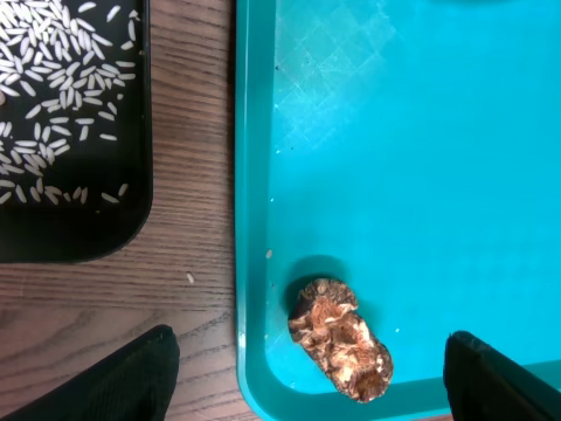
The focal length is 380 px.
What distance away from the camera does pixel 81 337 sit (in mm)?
182

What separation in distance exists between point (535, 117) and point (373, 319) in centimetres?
14.2

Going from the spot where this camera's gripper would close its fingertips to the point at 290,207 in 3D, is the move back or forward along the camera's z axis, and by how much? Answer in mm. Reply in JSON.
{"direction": "forward", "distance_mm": 88}

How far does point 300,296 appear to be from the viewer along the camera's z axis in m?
0.186

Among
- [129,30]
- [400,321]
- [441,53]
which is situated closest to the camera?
[129,30]

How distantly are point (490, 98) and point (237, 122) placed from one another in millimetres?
130

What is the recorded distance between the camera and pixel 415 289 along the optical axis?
208 mm

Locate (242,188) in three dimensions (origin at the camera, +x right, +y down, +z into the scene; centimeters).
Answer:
(-1.6, -0.9, 16.7)

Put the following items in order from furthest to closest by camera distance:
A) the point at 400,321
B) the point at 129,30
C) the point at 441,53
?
1. the point at 400,321
2. the point at 441,53
3. the point at 129,30

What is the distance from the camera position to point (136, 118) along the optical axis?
162 mm

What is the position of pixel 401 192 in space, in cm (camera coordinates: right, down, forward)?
(6.3, -0.9, 19.1)

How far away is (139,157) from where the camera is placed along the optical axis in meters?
0.166

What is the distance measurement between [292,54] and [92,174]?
0.099 m

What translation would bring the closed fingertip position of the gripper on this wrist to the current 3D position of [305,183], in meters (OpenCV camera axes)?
(0.005, -0.047, 0.087)

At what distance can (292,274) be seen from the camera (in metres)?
0.192

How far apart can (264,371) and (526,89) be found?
0.202 m

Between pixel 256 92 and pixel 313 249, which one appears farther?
pixel 313 249

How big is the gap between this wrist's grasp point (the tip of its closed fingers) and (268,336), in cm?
11.0

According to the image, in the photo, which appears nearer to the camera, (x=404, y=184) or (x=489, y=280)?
(x=404, y=184)

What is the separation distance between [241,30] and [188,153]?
5.5 centimetres

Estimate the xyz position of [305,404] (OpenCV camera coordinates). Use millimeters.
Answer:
(14, 106, 206)

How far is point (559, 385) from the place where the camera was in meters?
0.235

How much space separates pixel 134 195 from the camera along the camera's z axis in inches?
6.66

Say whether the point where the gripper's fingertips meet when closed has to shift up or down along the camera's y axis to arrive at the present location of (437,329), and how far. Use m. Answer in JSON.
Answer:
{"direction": "down", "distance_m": 0.037}

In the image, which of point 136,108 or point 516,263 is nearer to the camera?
point 136,108

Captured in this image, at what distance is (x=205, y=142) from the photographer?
6.68 inches

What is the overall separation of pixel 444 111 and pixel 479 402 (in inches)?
5.81
